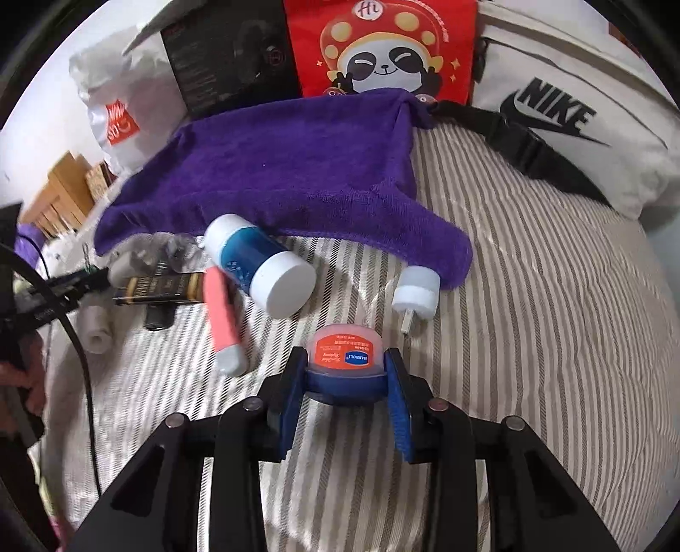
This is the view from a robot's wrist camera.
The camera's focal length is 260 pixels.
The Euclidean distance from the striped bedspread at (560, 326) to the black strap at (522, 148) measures 18 centimetres.
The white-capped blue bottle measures 3 centimetres across.
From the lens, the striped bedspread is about 12 centimetres away.
